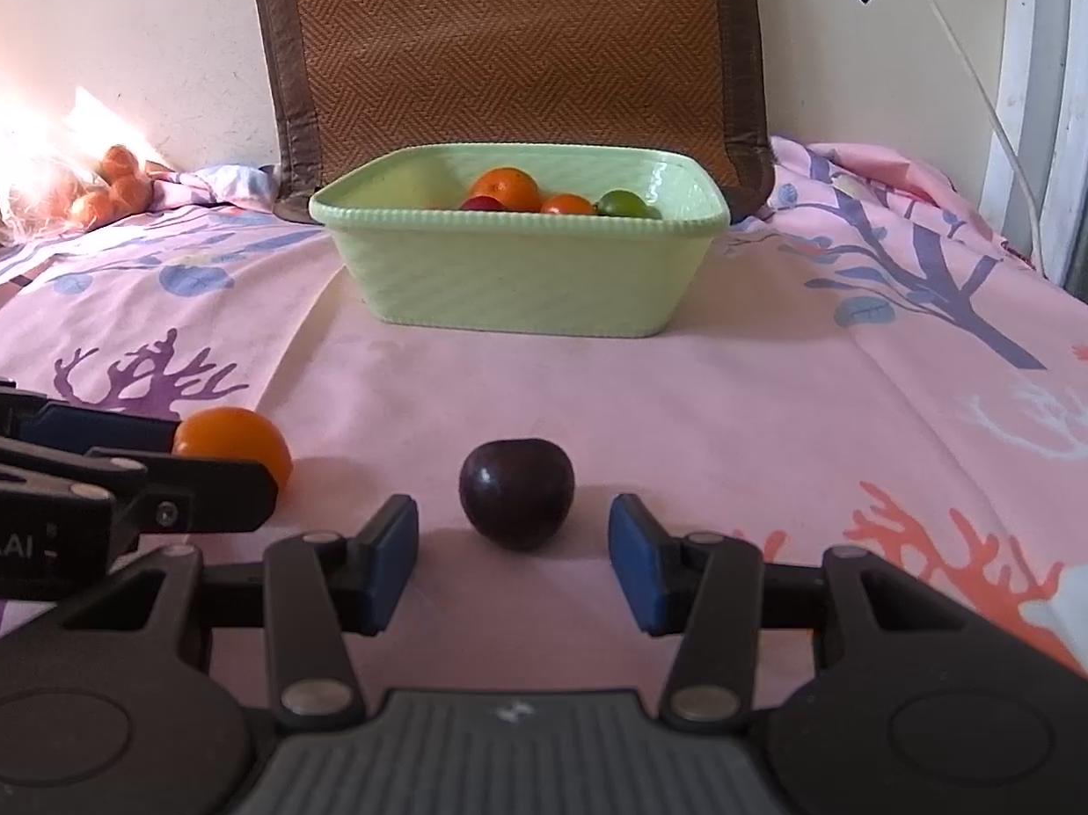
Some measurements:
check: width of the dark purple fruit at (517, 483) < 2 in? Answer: yes
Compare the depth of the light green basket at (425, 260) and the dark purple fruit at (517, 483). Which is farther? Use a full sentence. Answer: Between the light green basket at (425, 260) and the dark purple fruit at (517, 483), the object deeper in the scene is the light green basket.
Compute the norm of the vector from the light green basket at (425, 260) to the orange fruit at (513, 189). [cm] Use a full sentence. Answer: Between the light green basket at (425, 260) and the orange fruit at (513, 189), the distance is 12.1 cm.
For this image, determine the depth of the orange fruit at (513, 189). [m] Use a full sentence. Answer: From where the picture was taken, the orange fruit at (513, 189) is about 0.354 m away.
